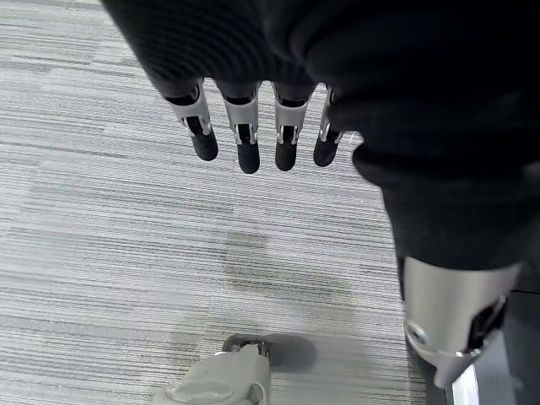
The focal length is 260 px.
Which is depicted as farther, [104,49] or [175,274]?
[104,49]

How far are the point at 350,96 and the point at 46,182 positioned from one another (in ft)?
2.366

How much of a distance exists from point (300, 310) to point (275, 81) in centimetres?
49.6

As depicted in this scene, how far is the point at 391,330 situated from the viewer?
0.523 meters

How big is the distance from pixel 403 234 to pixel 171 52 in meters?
0.080

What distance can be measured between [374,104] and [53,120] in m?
0.813

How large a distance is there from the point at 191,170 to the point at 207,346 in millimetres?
374

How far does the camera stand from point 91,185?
574mm

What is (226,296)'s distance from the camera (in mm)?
517

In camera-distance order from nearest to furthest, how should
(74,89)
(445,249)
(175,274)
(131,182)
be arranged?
(445,249) → (175,274) → (131,182) → (74,89)

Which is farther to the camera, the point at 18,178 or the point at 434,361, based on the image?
the point at 18,178

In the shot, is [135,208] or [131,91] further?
[131,91]

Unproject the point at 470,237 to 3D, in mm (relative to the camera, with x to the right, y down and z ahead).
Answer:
(44, 5, 60)

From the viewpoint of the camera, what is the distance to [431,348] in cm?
7.9

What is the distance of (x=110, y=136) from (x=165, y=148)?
0.131m

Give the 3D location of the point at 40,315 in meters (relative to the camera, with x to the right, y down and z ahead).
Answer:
(-0.431, 0.180, 0.481)

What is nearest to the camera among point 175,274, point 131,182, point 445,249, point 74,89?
point 445,249

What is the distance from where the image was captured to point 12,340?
18.32 inches

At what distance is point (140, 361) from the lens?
470 millimetres

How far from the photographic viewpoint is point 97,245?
1.741 ft

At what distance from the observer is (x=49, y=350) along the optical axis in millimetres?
465

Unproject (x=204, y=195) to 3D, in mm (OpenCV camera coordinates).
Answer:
(-159, -50, 588)

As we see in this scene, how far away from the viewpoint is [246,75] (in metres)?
0.078
